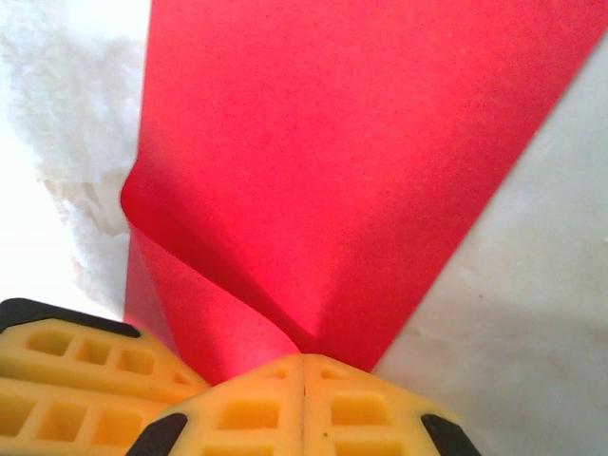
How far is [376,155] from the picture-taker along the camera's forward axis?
7.1 cm

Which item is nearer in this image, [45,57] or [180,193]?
[180,193]

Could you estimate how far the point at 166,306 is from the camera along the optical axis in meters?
0.13

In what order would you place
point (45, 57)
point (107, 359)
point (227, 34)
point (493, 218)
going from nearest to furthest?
point (493, 218) < point (227, 34) < point (107, 359) < point (45, 57)

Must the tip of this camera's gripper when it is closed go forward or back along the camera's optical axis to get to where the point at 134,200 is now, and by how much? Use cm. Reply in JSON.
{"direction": "forward", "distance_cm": 3.0}

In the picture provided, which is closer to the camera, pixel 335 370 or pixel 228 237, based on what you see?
pixel 335 370

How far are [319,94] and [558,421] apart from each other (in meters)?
0.07

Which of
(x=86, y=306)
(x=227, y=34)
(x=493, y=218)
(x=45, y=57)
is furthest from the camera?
(x=86, y=306)

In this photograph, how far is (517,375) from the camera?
0.223 ft

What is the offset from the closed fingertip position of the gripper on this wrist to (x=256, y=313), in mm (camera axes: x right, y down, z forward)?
(-14, -13, 10)

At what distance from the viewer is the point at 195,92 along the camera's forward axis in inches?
3.72

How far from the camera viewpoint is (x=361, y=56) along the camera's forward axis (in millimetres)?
68

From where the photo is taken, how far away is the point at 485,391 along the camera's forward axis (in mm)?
72

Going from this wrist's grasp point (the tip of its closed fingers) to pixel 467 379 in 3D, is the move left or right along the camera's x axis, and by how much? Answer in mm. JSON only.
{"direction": "right", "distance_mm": 32}

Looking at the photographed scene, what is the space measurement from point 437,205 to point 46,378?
0.332ft

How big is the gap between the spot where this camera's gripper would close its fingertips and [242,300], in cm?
2.7

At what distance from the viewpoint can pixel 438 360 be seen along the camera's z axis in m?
0.08

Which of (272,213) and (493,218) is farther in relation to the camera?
(272,213)

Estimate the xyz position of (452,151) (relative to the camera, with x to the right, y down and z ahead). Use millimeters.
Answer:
(25, -14, 63)

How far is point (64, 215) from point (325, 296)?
0.449 ft

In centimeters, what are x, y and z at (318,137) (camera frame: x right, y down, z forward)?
(0.3, -2.0, 7.7)

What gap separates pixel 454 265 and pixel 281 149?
4.4cm

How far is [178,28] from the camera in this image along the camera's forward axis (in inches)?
3.62

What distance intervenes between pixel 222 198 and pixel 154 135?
0.03 metres

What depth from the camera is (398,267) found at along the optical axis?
76mm

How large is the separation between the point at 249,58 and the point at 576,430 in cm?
9.6

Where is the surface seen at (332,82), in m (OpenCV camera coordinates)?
(0.006, -0.029, 0.072)
